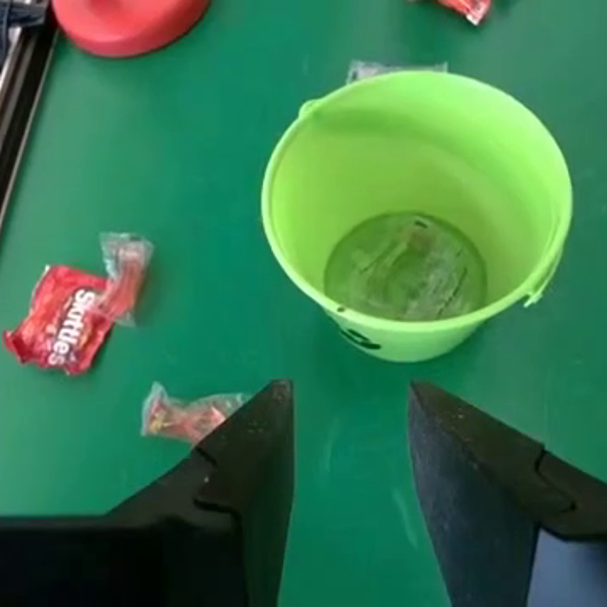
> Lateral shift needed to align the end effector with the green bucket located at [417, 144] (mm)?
57mm right.
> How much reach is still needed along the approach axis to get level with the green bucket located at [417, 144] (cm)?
24.5cm.
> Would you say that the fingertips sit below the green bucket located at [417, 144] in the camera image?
Yes.
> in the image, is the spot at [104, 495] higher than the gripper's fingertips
No.
